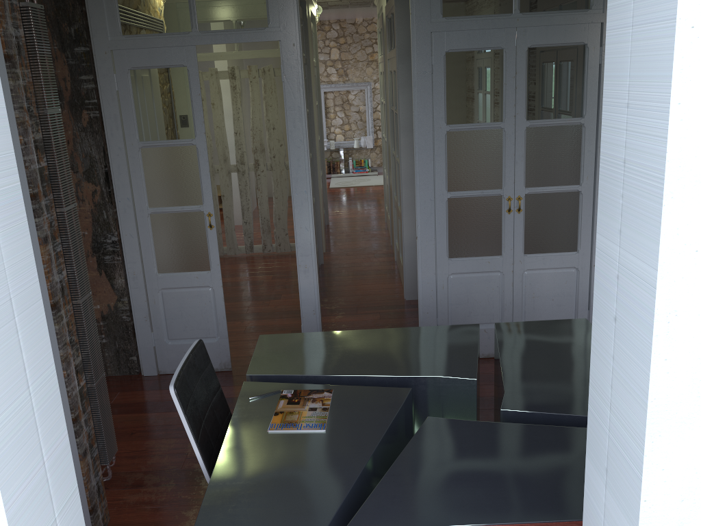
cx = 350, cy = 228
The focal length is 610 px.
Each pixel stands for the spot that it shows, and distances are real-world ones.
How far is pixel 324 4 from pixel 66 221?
7335mm

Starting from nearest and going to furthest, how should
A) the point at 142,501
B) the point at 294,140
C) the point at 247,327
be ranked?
the point at 142,501 < the point at 294,140 < the point at 247,327

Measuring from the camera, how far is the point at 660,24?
30.5 inches

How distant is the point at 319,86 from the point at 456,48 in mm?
4293

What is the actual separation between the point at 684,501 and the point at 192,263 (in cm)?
338

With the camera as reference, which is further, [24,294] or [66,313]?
[66,313]

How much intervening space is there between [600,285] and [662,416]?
30cm

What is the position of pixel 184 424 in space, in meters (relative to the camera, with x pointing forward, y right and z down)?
(2.18, -0.60, 0.70)

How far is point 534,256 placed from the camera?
404cm

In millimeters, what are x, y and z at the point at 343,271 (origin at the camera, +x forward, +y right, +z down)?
(6246, -67, 437)

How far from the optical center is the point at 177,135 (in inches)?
151

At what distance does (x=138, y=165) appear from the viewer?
3.87 meters

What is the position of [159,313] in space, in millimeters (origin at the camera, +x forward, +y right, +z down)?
(4122, -1297, 573)

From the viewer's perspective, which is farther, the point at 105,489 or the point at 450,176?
the point at 450,176

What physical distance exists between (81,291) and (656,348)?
2271 millimetres

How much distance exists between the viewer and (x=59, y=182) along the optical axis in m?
2.45

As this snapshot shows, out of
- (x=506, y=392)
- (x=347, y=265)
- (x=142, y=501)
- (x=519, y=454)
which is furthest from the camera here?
(x=347, y=265)

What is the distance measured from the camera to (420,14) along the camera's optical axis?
3643 mm

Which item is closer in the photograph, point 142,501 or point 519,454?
point 519,454

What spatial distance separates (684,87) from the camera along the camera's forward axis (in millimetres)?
957

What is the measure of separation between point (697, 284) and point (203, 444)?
5.94 feet

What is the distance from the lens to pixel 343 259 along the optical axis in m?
6.64

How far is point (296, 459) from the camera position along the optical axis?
2129 mm
